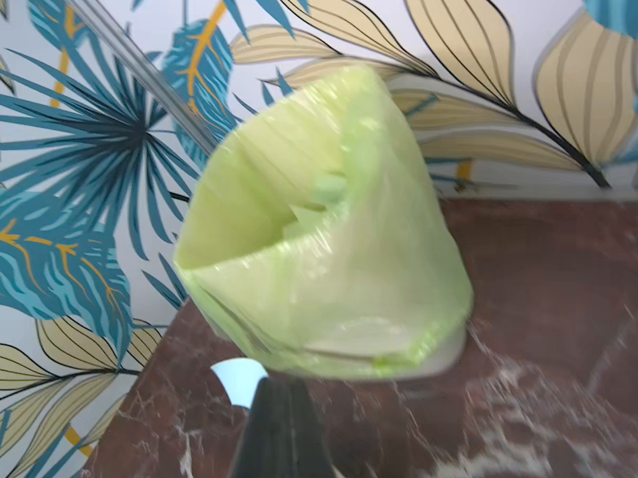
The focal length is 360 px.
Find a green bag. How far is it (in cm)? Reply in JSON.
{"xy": [317, 257], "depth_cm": 23.5}
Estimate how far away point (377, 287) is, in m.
0.243
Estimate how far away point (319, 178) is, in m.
0.456
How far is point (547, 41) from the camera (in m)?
0.346
